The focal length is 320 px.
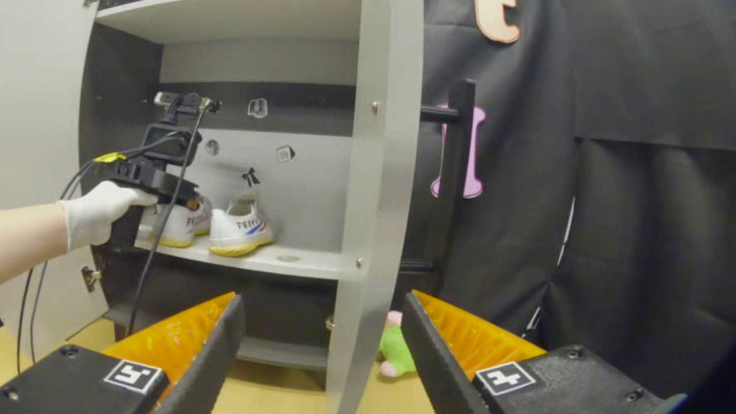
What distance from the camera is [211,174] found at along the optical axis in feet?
2.163

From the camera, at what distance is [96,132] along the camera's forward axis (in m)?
0.395

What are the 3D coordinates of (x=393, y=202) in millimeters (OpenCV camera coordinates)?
(12, -2, 147)

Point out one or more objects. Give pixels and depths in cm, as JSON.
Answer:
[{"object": "shoe cabinet", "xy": [239, 13], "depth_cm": 39.0}, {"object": "small green toy", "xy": [394, 347], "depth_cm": 67.9}]

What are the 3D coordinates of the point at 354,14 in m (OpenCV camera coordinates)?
(-0.009, -0.341, 0.410)

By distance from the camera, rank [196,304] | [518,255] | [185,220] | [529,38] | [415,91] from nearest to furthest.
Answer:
1. [415,91]
2. [185,220]
3. [196,304]
4. [529,38]
5. [518,255]

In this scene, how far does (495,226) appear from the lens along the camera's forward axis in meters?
0.975

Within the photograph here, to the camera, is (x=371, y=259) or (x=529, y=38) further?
(x=529, y=38)

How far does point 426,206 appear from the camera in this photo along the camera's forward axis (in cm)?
94.2

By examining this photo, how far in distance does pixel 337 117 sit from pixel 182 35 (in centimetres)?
39.9

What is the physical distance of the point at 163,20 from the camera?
1.207ft

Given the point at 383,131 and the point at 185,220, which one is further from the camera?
the point at 185,220

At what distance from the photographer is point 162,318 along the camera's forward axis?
48.7 centimetres

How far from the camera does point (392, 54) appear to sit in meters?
0.125

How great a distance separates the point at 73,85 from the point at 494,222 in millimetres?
1138

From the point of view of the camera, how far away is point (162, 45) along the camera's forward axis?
1.737ft

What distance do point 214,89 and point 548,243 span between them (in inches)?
45.32

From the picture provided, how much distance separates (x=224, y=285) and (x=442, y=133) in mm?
748
